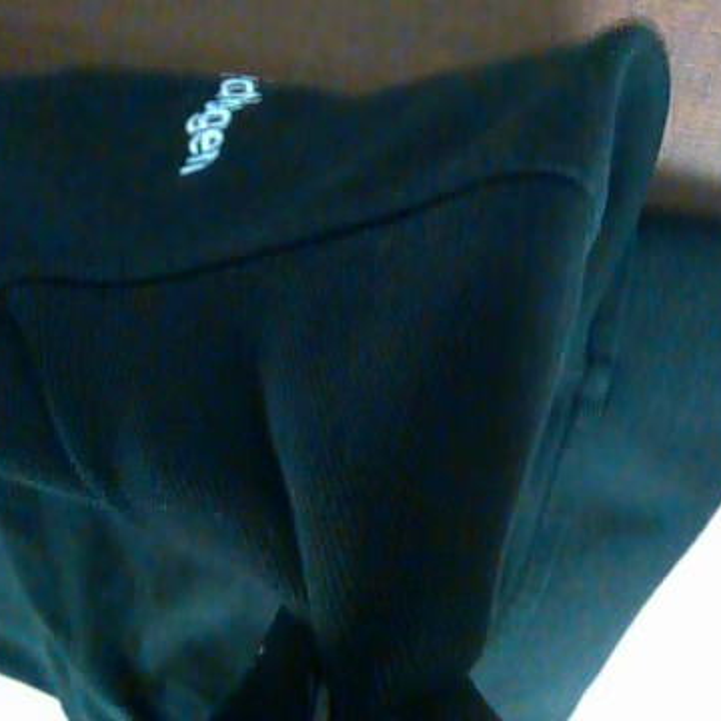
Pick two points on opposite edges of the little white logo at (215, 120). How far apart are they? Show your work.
True size ≈ 3.1 cm
Edges: (189, 156), (249, 76)
Size in pixels = sqrt((249 - 189)^2 + (156 - 76)^2) = 100 px
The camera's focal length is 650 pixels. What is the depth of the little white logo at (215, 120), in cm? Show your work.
Depth = focal length * true size / size in pixels = 650 * 3.1 / 100 = 20.1 cm
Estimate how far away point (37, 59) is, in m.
0.223
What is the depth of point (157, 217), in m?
0.204
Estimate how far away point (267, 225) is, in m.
0.191
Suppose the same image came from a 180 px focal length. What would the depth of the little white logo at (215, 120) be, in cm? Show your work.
Depth = focal length * true size / size in pixels = 180 * 3.1 / 100 = 5.6 cm
